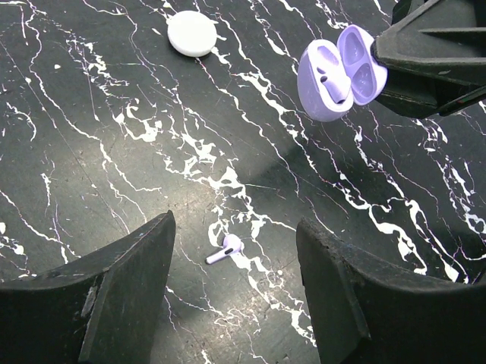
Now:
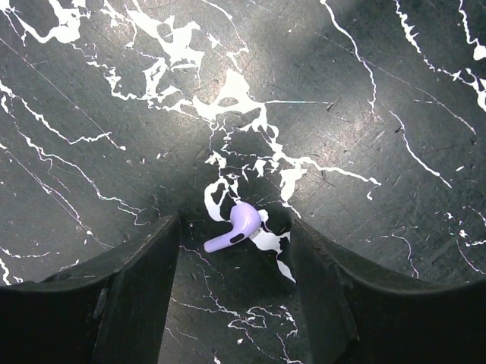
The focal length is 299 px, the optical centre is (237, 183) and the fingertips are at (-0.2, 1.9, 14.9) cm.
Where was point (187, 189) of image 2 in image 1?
[199, 225]
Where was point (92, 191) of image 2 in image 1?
[142, 219]
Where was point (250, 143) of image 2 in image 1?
[236, 204]
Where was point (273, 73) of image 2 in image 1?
[249, 171]
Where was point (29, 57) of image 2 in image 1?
[125, 145]
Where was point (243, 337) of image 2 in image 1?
[224, 333]
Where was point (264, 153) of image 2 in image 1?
[243, 210]
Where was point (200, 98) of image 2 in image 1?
[212, 178]
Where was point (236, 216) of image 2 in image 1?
[227, 240]
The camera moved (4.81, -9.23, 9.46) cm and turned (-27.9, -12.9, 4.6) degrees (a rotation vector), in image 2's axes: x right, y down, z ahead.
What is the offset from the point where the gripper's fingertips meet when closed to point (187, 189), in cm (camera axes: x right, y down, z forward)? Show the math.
Match in image 1: (199, 225)
Lens distortion: small
Without the rotation = (199, 225) rotated by (27.9, 12.9, -4.6) degrees = (265, 75)
Parallax in y = 75 − 189 = -114 px
Pixels from centre = 75 − 183 = -108 px
Depth = (focal length × move down − pixels from centre × move ahead) ÷ parallax = (299 × (-9.23) − (-108) × 9.46) ÷ (-114) = (-2759.77 − (-1021.68)) ÷ (-114) = -1738.09 ÷ (-114) = 15.2 cm
Right of the camera = (x − centre x) × depth ÷ focal length = (187 − 237) × 15.2 ÷ 299 = -2.5 cm
Down from the camera = (y − centre y) × depth ÷ focal length = (189 − 183) × 15.2 ÷ 299 = 0.3 cm
From the fingertips = (right, down, depth) − fingertips = (-2.5, 0.3, 15.2) − (-0.2, 1.9, 14.9) = (-2.3, -1.6, 0.3) cm
Between the fingers? maybe
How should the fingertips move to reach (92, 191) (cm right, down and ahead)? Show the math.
Match in image 1: (142, 219)
Lens distortion: small
Without the rotation = (142, 219) rotated by (27.9, 12.9, -4.6) degrees = (207, 74)
Parallax in y = 74 − 191 = -117 px
Pixels from centre = 74 − 183 = -109 px
Depth = (focal length × move down − pixels from centre × move ahead) ÷ parallax = (299 × (-9.23) − (-109) × 9.46) ÷ (-117) = (-2759.77 − (-1031.14)) ÷ (-117) = -1728.63 ÷ (-117) = 14.8 cm
Right of the camera = (x − centre x) × depth ÷ focal length = (92 − 237) × 14.8 ÷ 299 = -7.2 cm
Down from the camera = (y − centre y) × depth ÷ focal length = (191 − 183) × 14.8 ÷ 299 = 0.4 cm
From the fingertips = (right, down, depth) − fingertips = (-7.2, 0.4, 14.8) − (-0.2, 1.9, 14.9) = (-7.0, -1.5, -0.1) cm
Between the fingers? no
